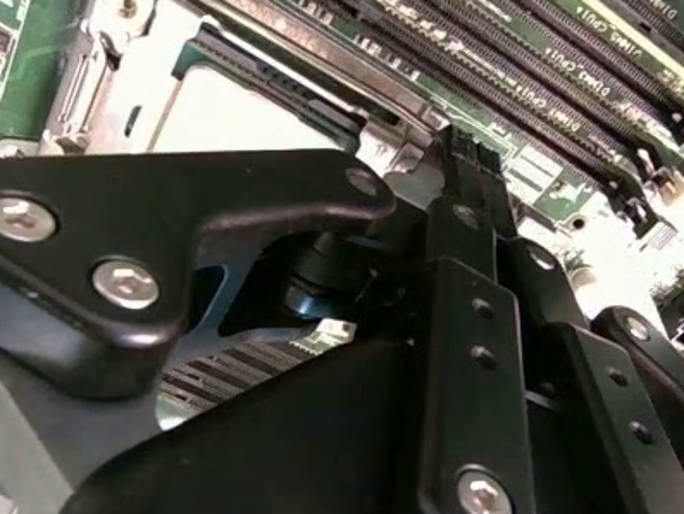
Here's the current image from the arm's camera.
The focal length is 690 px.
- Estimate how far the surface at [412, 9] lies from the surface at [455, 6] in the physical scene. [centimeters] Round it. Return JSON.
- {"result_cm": 1}
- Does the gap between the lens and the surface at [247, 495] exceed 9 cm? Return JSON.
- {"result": false}
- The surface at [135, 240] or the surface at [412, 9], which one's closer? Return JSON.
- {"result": "surface at [135, 240]"}
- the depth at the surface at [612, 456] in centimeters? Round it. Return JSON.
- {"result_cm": 8}
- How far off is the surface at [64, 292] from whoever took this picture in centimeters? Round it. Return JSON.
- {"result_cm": 7}
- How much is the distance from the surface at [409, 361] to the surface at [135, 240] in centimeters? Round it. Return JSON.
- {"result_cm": 4}
